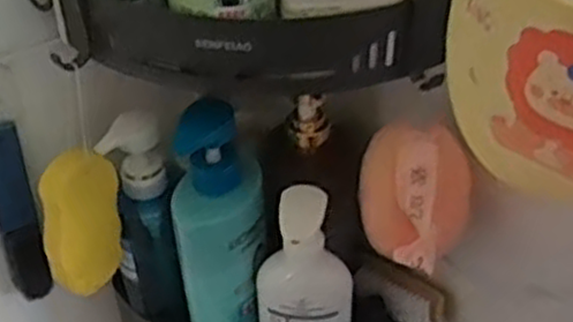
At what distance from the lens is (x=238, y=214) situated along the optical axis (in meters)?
0.610

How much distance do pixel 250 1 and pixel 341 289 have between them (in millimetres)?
249

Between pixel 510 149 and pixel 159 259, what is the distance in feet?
1.244

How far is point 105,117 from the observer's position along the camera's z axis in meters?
0.665

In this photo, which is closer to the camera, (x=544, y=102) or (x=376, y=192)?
(x=544, y=102)

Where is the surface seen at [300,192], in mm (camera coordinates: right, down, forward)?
(10, 22, 581)

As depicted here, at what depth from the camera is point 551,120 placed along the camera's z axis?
0.346m

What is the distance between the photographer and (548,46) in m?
0.326

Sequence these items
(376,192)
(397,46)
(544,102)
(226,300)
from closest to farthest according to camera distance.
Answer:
(544,102) < (397,46) < (376,192) < (226,300)

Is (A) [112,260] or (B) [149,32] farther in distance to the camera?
(A) [112,260]

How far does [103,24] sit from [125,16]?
1.8 cm

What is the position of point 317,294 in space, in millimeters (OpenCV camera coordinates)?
(23, 101, 617)

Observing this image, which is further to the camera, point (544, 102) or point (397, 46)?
point (397, 46)

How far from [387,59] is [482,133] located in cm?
14.8

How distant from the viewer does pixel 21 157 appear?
0.613 metres

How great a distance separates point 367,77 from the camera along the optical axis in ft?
1.730

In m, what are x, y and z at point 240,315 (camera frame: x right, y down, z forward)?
(-0.038, 0.126, 0.662)

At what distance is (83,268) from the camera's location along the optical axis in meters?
0.605

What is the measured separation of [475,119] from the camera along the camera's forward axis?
0.387 m

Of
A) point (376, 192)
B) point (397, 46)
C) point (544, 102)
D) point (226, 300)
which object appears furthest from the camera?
point (226, 300)

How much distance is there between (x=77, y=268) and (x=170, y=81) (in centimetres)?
16.8

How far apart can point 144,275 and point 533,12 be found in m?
0.450

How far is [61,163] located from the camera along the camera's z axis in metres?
0.569
